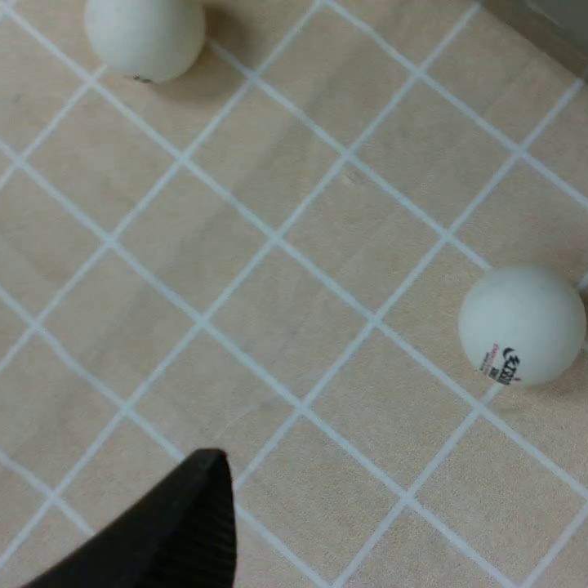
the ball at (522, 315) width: 3.8 centimeters
